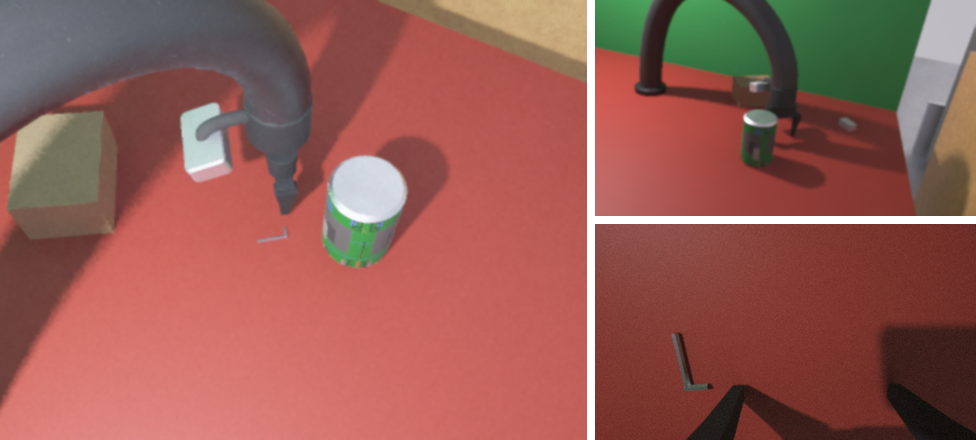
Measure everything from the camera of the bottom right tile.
If I'm looking through this camera, how far away is the hex key near column 683, row 367?
110 mm
Which has the larger depth value, the point at column 921, row 380 or the point at column 900, row 245?
the point at column 921, row 380
how far away is the point at column 689, row 304 from the camera in this shot
102 mm
Report the depth value at the point at column 682, row 386.
116 mm
The point at column 688, row 417 is how far from the camera?
123 mm
